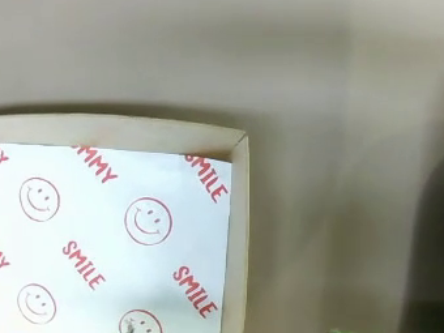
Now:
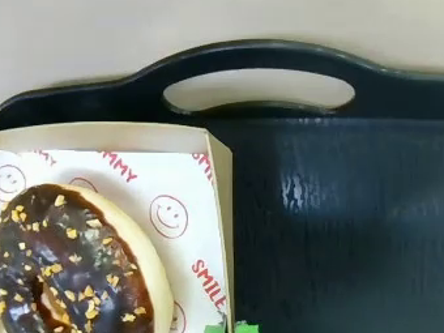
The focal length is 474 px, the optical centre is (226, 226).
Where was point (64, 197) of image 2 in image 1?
moved
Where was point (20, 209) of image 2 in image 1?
moved
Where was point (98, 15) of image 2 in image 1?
out of view
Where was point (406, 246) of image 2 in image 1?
out of view
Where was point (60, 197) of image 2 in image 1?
moved
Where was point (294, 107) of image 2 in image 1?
out of view
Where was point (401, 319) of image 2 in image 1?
out of view
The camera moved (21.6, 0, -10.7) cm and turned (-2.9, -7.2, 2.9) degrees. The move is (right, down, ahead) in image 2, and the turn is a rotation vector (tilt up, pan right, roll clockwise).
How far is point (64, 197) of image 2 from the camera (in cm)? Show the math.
Match in image 1: it moved, so can't triangulate
Depth by eye ≈ 15.2 cm
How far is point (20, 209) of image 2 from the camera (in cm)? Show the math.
Match in image 1: it moved, so can't triangulate
Depth by eye ≈ 15.6 cm
